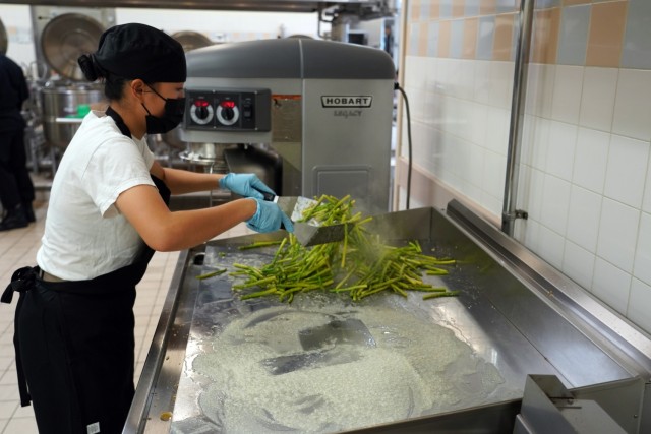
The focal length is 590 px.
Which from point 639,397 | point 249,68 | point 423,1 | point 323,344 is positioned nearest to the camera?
point 639,397

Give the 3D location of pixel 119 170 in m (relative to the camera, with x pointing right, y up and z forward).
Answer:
(-0.47, 0.11, 1.36)

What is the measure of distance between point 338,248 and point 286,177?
1.93 ft

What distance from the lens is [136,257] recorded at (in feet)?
5.40

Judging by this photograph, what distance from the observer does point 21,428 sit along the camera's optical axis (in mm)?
2418

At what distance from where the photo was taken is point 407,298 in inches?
68.1

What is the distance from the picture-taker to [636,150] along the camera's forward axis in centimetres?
139

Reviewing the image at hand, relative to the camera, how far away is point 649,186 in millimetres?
1343

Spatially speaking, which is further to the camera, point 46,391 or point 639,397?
point 46,391

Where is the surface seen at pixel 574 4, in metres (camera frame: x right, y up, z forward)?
(0.68, 0.58, 1.62)

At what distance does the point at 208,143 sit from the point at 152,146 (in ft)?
14.4

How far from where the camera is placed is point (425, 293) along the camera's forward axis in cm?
175

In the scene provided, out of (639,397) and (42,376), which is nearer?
(639,397)

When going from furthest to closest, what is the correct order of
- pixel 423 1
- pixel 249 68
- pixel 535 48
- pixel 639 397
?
pixel 423 1
pixel 249 68
pixel 535 48
pixel 639 397

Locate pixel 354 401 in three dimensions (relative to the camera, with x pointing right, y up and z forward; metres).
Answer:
(0.06, -0.38, 1.22)

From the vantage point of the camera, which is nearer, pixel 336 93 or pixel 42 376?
pixel 42 376

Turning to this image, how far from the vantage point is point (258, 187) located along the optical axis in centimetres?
188

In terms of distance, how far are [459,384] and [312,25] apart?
6896mm

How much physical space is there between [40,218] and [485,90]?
4600 mm

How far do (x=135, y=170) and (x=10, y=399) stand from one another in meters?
1.83

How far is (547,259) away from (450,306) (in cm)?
36

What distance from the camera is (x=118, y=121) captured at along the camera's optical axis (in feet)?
4.97

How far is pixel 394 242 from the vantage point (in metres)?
2.11
